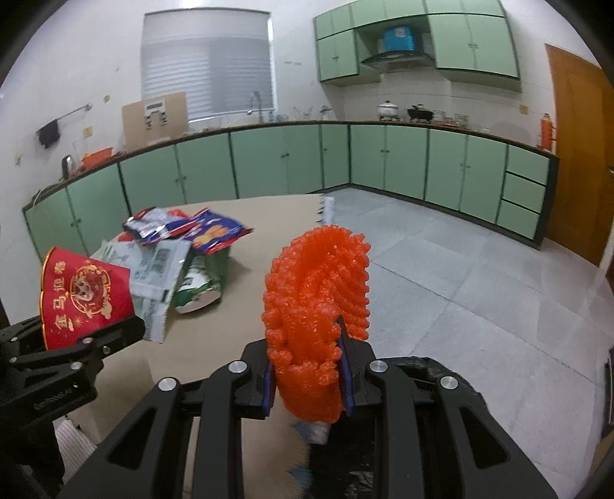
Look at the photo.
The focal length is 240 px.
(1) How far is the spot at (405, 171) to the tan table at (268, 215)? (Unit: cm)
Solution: I get 198.6cm.
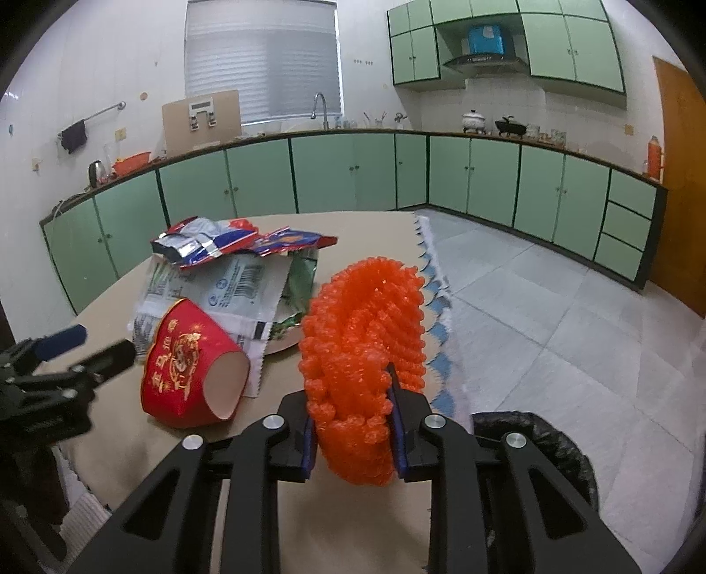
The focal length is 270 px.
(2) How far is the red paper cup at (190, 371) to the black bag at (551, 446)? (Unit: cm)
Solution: I get 46.3cm.
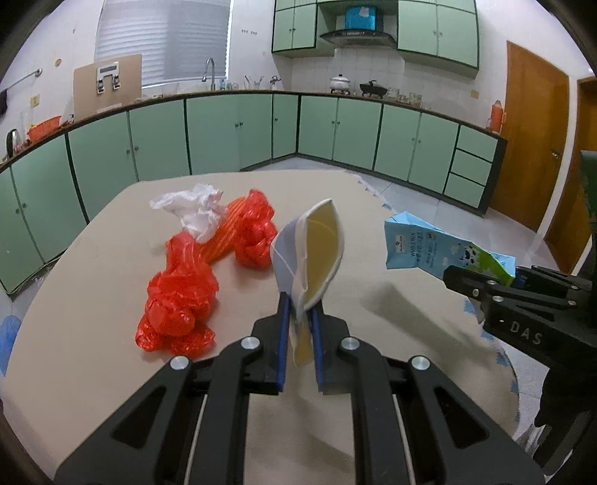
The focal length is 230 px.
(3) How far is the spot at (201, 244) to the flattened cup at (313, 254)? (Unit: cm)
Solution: I get 17.2cm.
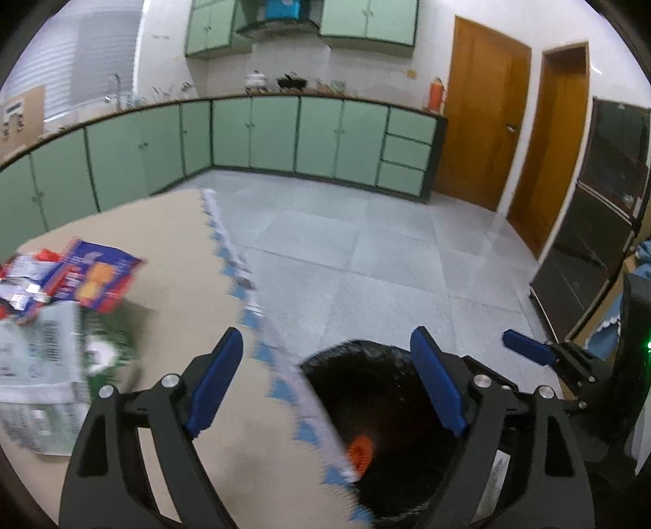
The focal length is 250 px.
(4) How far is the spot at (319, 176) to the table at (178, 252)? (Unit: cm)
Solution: I get 197.8cm.
